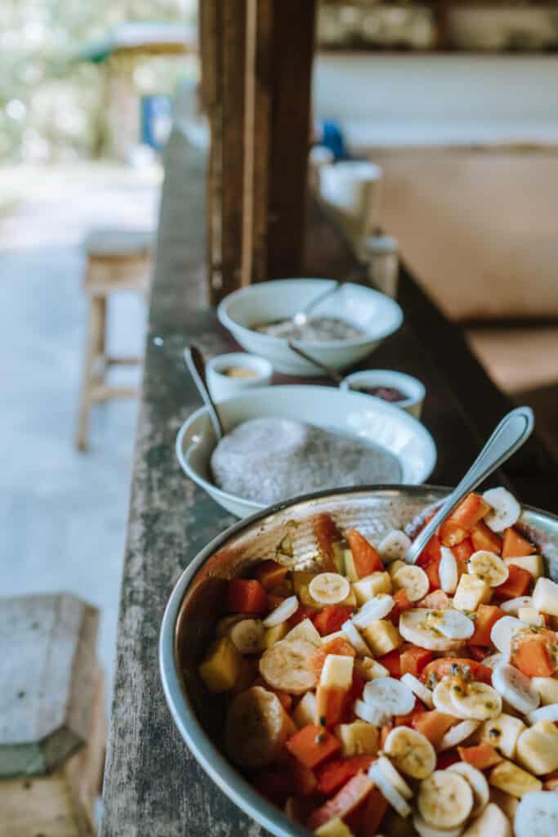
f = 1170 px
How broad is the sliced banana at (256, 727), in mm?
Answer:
38 millimetres.
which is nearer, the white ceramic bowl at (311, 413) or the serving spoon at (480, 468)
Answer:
The serving spoon.
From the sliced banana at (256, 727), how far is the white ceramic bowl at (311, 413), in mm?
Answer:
360 millimetres.
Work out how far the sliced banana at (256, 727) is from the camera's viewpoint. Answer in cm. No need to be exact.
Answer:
70 centimetres.
